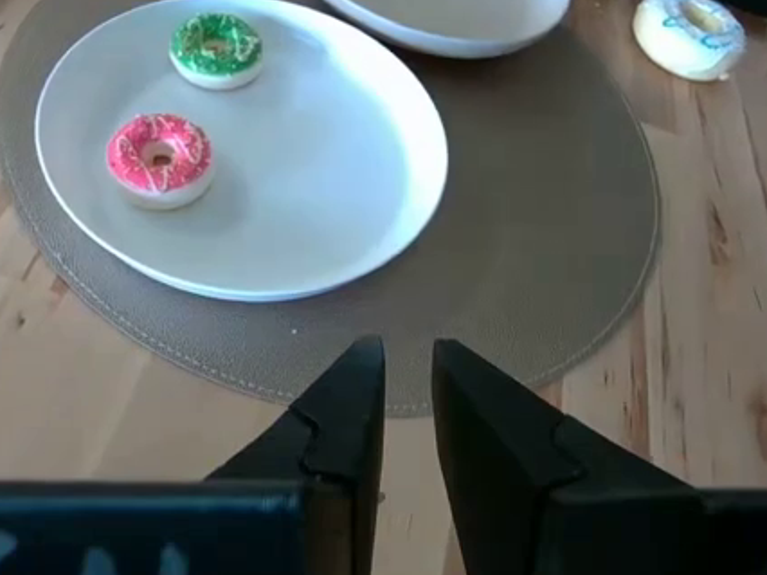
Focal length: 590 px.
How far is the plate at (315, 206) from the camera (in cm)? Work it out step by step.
Real span ≈ 19.8 cm
Edge pixels: (38, 147), (445, 147)
Span in pixels = 445 - 38 = 407 px
Depth = focal length × real span / span in pixels = 590 × 19.8 / 407 = 28.7 cm
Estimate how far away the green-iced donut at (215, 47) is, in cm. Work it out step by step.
Real span ≈ 4.8 cm
Edge pixels: (171, 44), (260, 44)
Span in pixels = 260 - 171 = 89 px
Depth = focal length × real span / span in pixels = 590 × 4.8 / 89 = 31.8 cm
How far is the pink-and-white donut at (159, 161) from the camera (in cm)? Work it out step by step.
Real span ≈ 4.7 cm
Edge pixels: (108, 168), (212, 155)
Span in pixels = √((212 - 108)² + (168 - 155)²) = 105 px
Depth = focal length × real span / span in pixels = 590 × 4.7 / 105 = 26.4 cm
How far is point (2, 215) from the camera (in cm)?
26.7
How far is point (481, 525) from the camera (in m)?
0.079
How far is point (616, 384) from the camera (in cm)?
28.8
